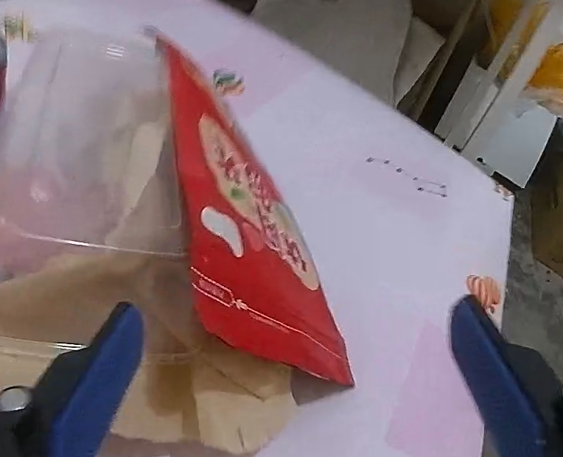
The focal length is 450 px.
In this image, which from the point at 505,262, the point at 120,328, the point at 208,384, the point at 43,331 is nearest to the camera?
the point at 120,328

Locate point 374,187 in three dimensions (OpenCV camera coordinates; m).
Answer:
(0.079, -0.034, 0.379)

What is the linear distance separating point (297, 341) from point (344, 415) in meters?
0.07

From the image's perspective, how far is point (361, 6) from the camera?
1142mm

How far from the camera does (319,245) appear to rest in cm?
30.8

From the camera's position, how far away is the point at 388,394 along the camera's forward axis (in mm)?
241

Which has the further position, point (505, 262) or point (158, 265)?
point (505, 262)

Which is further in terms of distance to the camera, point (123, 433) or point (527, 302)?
point (527, 302)

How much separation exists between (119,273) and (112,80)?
0.10 meters

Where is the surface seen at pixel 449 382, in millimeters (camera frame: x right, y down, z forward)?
(104, 98, 259)

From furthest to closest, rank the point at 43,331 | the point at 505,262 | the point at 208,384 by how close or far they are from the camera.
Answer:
the point at 505,262 > the point at 208,384 > the point at 43,331

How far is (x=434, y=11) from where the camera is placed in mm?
1355

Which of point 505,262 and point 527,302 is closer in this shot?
point 505,262

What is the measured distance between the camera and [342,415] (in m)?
0.22

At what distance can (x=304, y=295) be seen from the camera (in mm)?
199

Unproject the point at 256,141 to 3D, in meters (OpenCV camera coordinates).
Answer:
(-0.021, -0.072, 0.372)

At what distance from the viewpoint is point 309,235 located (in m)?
0.31

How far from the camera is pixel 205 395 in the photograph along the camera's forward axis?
0.17m

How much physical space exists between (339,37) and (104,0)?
82.4 cm

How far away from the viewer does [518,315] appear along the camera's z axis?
1.05 metres

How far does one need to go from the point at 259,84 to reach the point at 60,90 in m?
0.30

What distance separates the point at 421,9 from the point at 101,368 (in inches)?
60.37

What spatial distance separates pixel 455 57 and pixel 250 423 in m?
1.49
